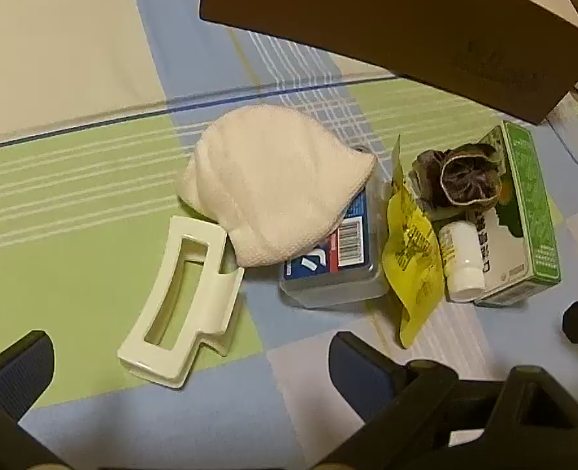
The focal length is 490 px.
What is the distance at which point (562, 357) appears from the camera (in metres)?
0.313

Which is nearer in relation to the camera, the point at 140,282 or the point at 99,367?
the point at 99,367

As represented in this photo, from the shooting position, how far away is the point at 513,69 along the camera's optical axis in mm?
374

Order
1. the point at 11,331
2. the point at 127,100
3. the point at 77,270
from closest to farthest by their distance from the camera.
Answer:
the point at 11,331 → the point at 77,270 → the point at 127,100

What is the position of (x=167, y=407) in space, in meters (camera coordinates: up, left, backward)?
(-0.089, 0.059, -0.232)

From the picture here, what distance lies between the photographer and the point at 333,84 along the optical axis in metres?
0.373

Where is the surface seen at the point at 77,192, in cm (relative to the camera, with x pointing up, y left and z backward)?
(2.6, 12.7, -27.2)

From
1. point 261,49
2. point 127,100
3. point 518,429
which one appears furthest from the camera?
point 261,49

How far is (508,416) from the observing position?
0.250ft

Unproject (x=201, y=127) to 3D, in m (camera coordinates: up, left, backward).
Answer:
(0.073, 0.058, -0.318)

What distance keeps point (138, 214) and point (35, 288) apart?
75 mm

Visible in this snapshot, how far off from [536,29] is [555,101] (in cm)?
9.2

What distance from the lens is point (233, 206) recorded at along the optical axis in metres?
0.248

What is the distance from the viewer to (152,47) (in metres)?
0.339

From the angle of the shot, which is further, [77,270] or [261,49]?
[261,49]

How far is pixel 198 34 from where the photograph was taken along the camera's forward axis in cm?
35.8

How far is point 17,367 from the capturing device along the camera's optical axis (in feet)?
0.330

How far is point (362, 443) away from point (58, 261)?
22.7cm

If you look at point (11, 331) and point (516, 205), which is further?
point (516, 205)

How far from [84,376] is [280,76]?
257 mm

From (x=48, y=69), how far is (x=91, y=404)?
236 millimetres

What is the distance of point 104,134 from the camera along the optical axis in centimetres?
29.5

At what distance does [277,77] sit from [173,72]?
0.079 metres
